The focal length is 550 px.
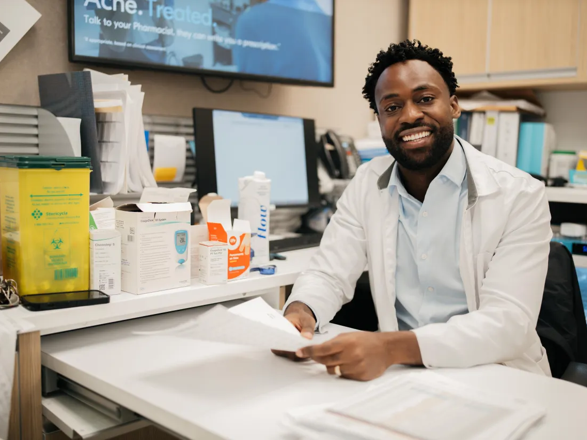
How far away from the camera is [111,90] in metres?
1.47

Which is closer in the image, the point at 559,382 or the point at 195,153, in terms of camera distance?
the point at 559,382

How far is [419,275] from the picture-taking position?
4.59ft

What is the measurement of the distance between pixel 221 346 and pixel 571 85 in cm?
228

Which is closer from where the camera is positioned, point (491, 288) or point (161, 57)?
point (491, 288)

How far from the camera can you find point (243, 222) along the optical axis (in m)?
1.44

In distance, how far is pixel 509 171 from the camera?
1359 millimetres

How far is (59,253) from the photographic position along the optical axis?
1.14m

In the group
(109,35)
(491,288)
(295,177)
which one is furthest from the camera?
(295,177)

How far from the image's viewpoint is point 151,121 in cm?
188

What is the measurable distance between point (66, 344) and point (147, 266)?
0.74 feet

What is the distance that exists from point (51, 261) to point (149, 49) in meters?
0.91

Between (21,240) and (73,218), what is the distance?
0.35 ft

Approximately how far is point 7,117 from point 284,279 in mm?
868

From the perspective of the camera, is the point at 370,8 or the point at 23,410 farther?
the point at 370,8

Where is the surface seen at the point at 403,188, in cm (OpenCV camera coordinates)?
(29, -8, 147)

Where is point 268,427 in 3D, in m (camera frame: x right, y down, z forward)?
(-0.03, 0.29, 0.78)

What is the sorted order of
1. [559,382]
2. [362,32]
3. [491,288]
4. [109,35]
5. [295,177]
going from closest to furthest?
1. [559,382]
2. [491,288]
3. [109,35]
4. [295,177]
5. [362,32]

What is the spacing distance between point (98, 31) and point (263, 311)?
3.48ft

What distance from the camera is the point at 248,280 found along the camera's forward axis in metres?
1.38

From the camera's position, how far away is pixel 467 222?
4.31ft

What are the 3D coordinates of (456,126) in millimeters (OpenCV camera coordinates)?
(839, -481, 2824)

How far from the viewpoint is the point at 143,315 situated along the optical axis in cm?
123
